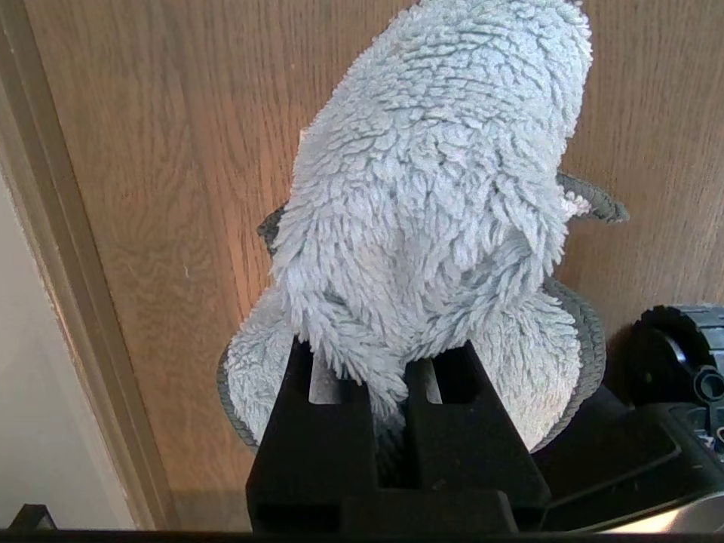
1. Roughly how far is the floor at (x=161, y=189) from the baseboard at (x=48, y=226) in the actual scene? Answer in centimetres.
10.1
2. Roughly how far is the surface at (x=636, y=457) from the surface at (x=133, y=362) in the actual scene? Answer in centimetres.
49.3
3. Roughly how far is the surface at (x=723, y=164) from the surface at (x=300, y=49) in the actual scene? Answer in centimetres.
39.7
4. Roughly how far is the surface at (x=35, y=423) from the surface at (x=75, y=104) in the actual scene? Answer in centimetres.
28.0
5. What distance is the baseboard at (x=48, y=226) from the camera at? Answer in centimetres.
40.0
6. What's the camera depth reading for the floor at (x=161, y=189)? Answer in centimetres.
45.3
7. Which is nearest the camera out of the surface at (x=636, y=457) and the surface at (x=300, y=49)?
surface at (x=636, y=457)
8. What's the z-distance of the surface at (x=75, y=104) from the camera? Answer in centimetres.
41.0
